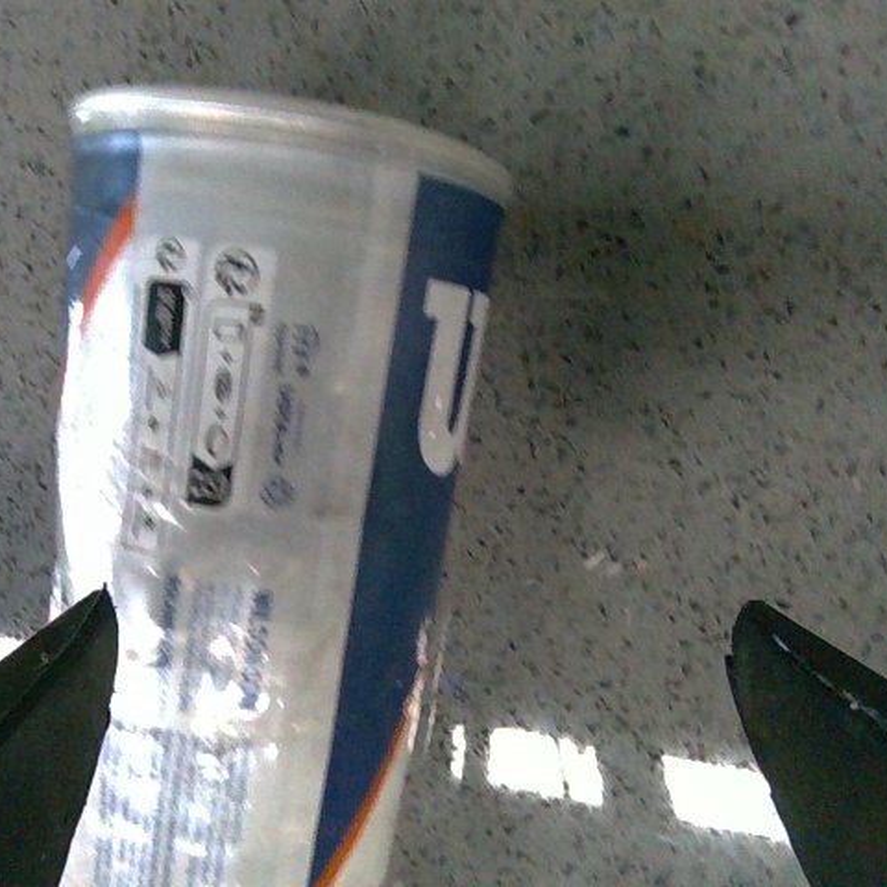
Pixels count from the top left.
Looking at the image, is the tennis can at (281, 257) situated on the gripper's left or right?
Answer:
left
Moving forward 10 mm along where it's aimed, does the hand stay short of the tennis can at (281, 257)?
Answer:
yes
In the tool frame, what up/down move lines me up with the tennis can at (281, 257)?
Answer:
up 43 mm
